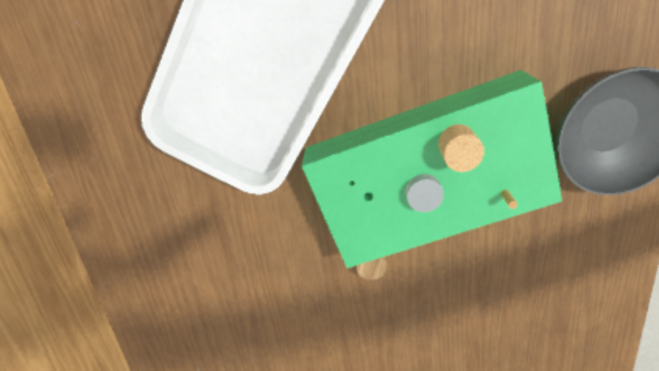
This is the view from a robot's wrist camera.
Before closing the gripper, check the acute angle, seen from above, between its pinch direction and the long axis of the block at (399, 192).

22°

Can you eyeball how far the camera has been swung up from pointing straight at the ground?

24°

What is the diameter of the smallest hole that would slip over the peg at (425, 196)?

30 mm

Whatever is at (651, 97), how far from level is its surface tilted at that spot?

28°

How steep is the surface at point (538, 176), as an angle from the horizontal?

0°

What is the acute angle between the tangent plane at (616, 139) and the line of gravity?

89°

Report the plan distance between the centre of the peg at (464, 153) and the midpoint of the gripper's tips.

89 mm

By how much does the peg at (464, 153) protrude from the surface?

26 mm

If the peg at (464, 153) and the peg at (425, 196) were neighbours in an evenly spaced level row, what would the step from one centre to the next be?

48 mm

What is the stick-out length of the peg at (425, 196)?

12 mm

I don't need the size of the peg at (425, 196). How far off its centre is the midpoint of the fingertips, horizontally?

95 mm

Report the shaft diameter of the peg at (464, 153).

30 mm

